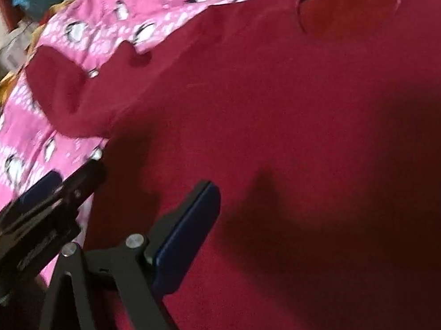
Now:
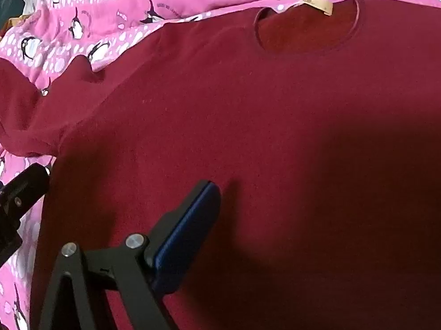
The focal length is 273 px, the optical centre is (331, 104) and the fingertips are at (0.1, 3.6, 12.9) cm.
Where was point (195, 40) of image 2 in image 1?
[238, 21]
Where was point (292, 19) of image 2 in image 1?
[333, 1]
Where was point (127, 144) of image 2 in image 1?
[173, 128]
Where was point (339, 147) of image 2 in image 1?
[371, 141]
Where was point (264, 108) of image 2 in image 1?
[302, 96]
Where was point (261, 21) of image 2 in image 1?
[303, 2]
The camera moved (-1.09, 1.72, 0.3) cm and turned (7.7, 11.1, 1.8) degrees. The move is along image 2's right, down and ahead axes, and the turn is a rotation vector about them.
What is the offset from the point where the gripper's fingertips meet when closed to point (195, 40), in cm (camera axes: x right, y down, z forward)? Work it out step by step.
Same point in image 1: (238, 21)
Lens distortion: too large to triangulate
Estimated depth ≈ 23.7 cm
Right of the camera ≈ -13.2 cm
Down from the camera ≈ -6.3 cm
From the fingertips = (right, down, depth) - fingertips = (-13.2, -6.3, 23.7) - (0.1, 3.6, 12.9) = (-13.3, -9.9, 10.8) cm
Between the fingers? no
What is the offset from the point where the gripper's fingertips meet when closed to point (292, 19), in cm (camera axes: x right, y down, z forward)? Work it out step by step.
Same point in image 1: (333, 1)
Lens distortion: too large to triangulate
Estimated depth ≈ 24.5 cm
Right of the camera ≈ -3.7 cm
Down from the camera ≈ -8.0 cm
From the fingertips = (right, down, depth) - fingertips = (-3.7, -8.0, 24.5) - (0.1, 3.6, 12.9) = (-3.8, -11.6, 11.6) cm
Between the fingers? no
